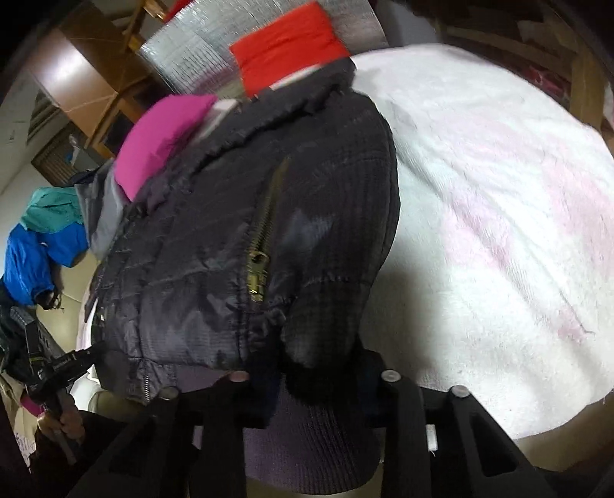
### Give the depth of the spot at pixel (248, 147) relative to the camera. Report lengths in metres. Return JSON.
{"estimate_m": 0.271}

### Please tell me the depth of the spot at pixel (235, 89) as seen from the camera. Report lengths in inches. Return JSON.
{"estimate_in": 32.8}

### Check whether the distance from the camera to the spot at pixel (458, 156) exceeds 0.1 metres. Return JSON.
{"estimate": true}

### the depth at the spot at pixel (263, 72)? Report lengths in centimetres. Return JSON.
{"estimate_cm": 60.5}

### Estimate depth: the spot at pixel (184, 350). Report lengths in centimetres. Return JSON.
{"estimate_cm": 15.5}

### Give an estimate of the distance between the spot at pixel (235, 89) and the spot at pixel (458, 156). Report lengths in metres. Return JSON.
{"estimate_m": 1.133}

